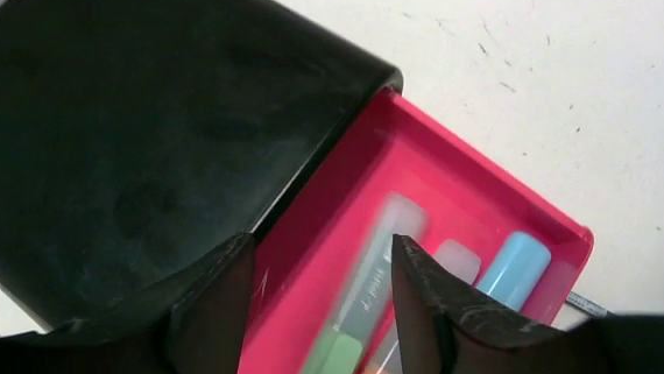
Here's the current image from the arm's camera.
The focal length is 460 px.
**How far are the gripper fingertips from the green pen at (337, 352)?
A) 5.9 inches B) 10.5 inches C) 3.3 inches**
C) 3.3 inches

